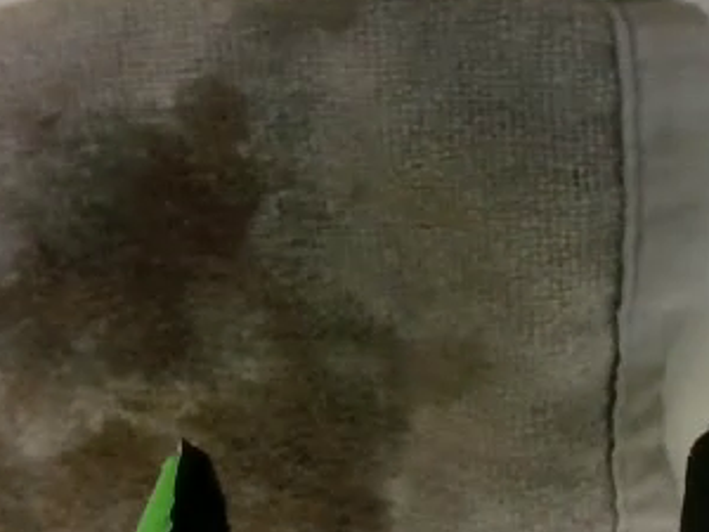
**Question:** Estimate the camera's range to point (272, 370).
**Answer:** That's 178 millimetres.

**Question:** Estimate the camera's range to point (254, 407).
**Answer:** That's 182 millimetres.

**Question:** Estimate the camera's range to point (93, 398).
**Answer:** That's 187 millimetres.

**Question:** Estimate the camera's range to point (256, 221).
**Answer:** That's 167 millimetres.

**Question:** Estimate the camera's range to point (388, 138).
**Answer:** That's 154 millimetres.

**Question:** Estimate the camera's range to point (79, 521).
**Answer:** That's 200 millimetres.

